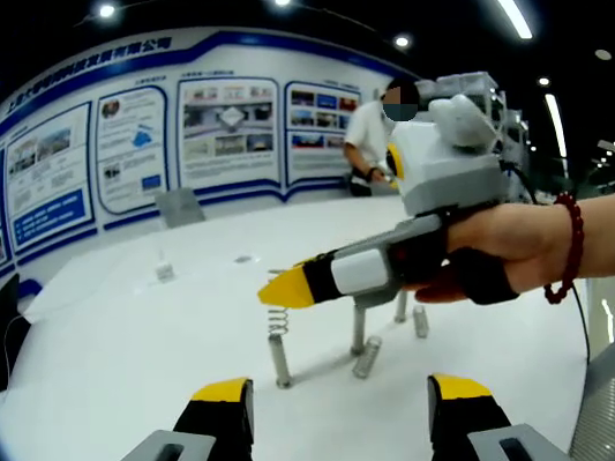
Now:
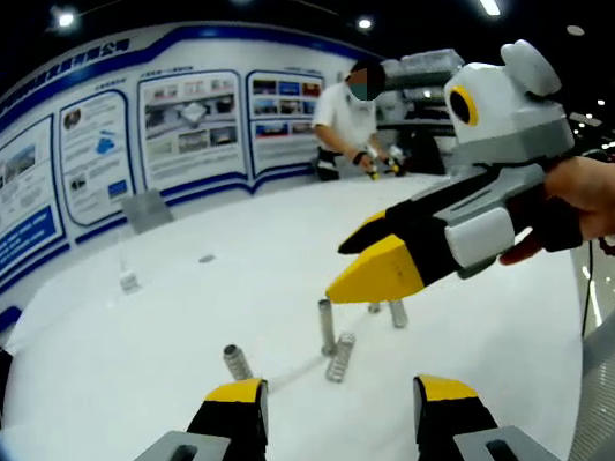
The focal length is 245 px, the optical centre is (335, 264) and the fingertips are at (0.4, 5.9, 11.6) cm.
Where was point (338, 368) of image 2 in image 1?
[364, 366]
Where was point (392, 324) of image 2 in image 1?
[415, 333]
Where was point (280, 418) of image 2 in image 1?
[307, 410]
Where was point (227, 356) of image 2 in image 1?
[272, 342]
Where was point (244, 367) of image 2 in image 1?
[283, 355]
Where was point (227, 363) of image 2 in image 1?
[272, 348]
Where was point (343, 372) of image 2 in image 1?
[368, 370]
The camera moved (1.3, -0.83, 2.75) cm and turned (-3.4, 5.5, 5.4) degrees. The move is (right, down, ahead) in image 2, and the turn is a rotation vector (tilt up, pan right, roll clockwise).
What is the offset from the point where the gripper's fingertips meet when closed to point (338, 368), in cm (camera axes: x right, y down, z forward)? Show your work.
Match in image 1: (364, 366)
Lens distortion: small
Without the rotation = (364, 366) rotated by (3.4, -5.5, -5.4) degrees = (348, 347)
Disparity in y = 347 - 368 = -21 px
Pixels from centre = 347 - 264 = 83 px
Depth = (focal length × move down - pixels from centre × move ahead) / disparity = (245 × (-0.83) - 83 × 2.75) / (-21) = (-203.35 - 228.25) / (-21) = -431.6 / (-21) = 20.6 cm
Right of the camera ≈ 0.3 cm
Down from the camera ≈ 9.3 cm
From the fingertips = (right, down, depth) - fingertips = (0.3, 9.3, 20.6) - (0.4, 5.9, 11.6) = (-0.1, 3.4, 9.0) cm
Would closing now pinch that exact spot? no
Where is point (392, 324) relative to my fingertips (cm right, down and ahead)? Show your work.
Match in image 1: (415, 333)
Lens distortion: too large to triangulate
Estimated depth ≈ 25.7 cm
Right of the camera ≈ 6.3 cm
Down from the camera ≈ 6.5 cm
From the fingertips = (right, down, depth) - fingertips = (6.3, 6.5, 25.7) - (0.4, 5.9, 11.6) = (5.9, 0.6, 14.1) cm
Would closing now pinch that exact spot? no
